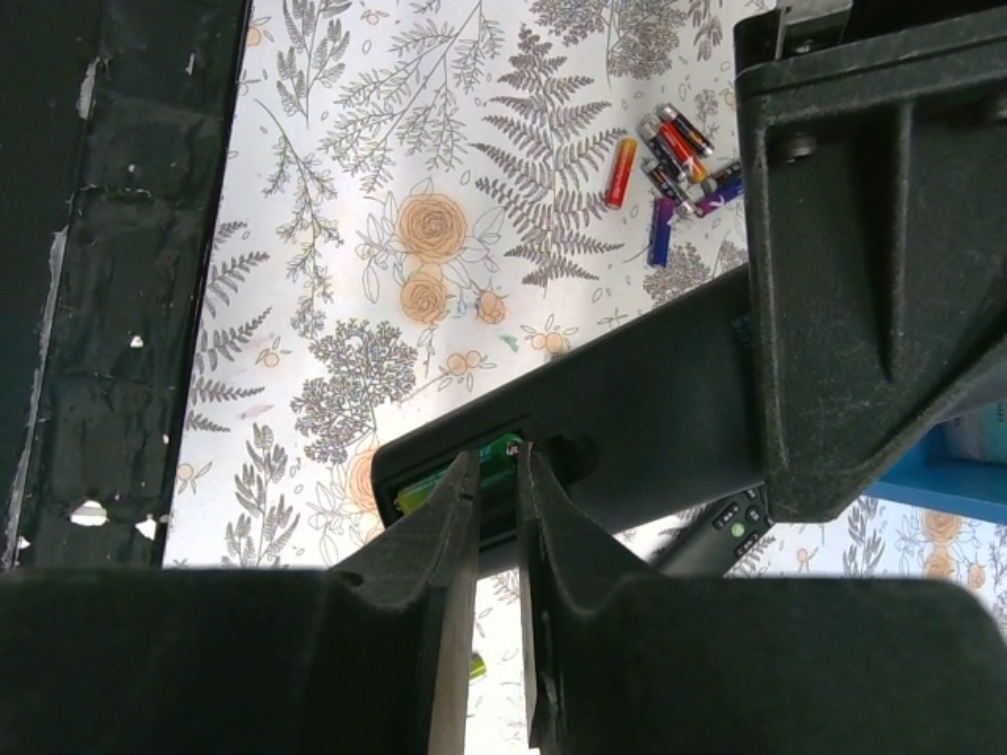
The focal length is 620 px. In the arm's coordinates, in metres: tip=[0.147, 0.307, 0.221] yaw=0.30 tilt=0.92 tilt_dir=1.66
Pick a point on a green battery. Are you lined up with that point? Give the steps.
Green battery: at (497, 456)
Spot straight below the gripper: (492, 461)
Gap right in the picture: about 0.001 m
Gap up in the picture: about 0.001 m
Picture right, in the arm's axes = (cos(yaw), sin(yaw)) = (cos(0.30), sin(0.30)) = (0.955, 0.296)
Picture up, in the arm's axes = (-sin(yaw), cos(yaw)) = (-0.296, 0.955)
Move = gap right * picture right + gap up * picture up = 0.001 * (0.955, 0.296) + 0.001 * (-0.296, 0.955) = (0.001, 0.001) m
Target = tip + move = (0.147, 0.307) + (0.001, 0.001) = (0.148, 0.308) m
Distance to move = sqrt(0.001^2 + 0.001^2) = 0.001 m
Lined up (within 0.02 m)? 0.001 < 0.02, so yes
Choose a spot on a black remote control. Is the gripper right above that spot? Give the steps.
Black remote control: at (708, 549)
Spot straight below the gripper: (492, 461)
Gap right in the picture: about 0.190 m
Gap up in the picture: about -0.080 m
Picture right, in the arm's axes = (cos(yaw), sin(yaw)) = (cos(0.30), sin(0.30)) = (0.955, 0.296)
Picture up, in the arm's axes = (-sin(yaw), cos(yaw)) = (-0.296, 0.955)
Move = gap right * picture right + gap up * picture up = 0.190 * (0.955, 0.296) + (-0.080) * (-0.296, 0.955) = (0.205, -0.020) m
Target = tip + move = (0.147, 0.307) + (0.205, -0.020) = (0.352, 0.287) m
Distance to move = sqrt(0.205^2 + (-0.020)^2) = 0.206 m
Lined up (within 0.02 m)? 0.206 >= 0.02, so no
